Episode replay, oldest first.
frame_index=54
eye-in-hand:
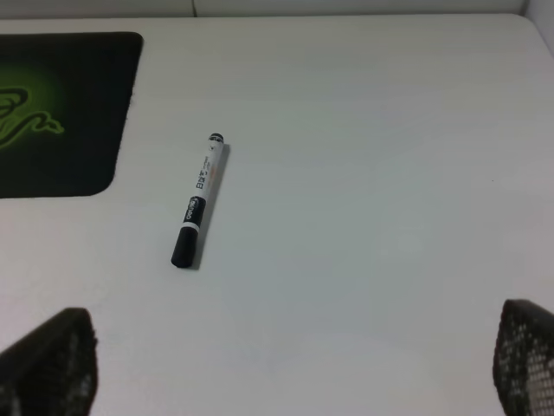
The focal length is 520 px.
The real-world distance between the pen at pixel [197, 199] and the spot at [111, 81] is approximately 19.9 cm.
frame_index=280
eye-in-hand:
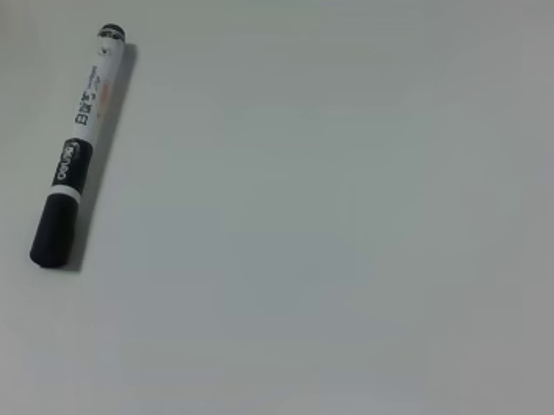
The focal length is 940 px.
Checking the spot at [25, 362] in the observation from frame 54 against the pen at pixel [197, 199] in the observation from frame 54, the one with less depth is the spot at [25, 362] in the observation from frame 54.
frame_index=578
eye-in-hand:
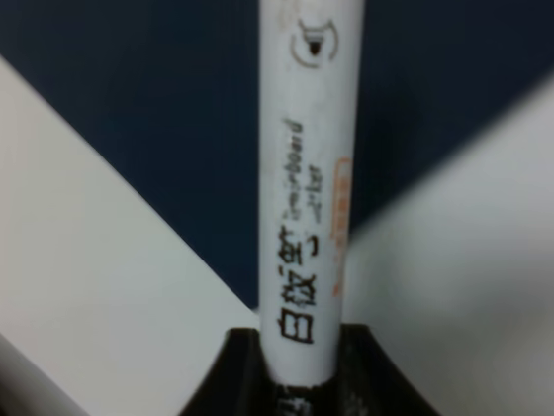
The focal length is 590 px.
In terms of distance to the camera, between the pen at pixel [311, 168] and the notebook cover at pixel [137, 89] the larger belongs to the notebook cover.
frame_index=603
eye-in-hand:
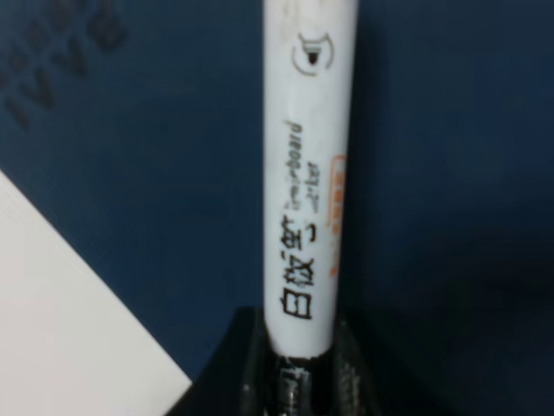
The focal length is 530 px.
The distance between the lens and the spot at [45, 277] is 17.6 cm.
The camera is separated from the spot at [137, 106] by 14.6 cm.
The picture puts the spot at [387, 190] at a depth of 14.4 cm.
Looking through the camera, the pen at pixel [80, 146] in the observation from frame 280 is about 43.6 cm away.
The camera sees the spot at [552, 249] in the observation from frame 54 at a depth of 42.2 cm.
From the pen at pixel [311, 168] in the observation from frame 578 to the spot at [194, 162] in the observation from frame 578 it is 11.3 cm.
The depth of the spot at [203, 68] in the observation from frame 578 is 19.0 cm.
